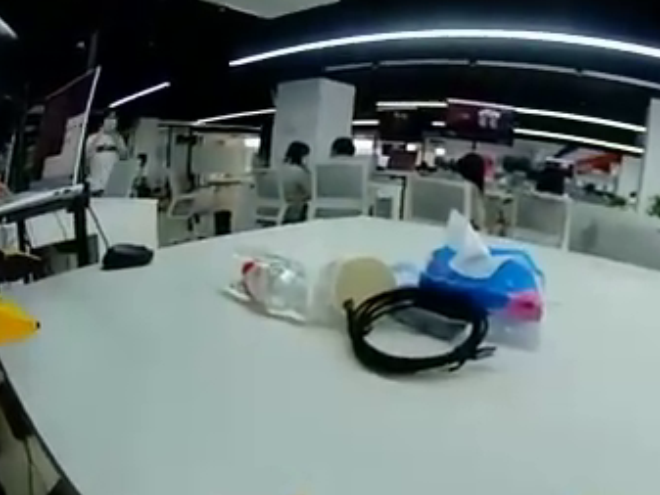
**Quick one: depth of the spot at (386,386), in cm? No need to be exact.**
30cm

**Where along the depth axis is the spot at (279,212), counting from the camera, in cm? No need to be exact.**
385cm

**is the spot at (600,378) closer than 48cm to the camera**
yes

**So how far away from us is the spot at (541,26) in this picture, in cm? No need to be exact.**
358cm

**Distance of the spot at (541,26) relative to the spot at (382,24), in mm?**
1723mm

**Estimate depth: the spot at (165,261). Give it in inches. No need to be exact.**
29in

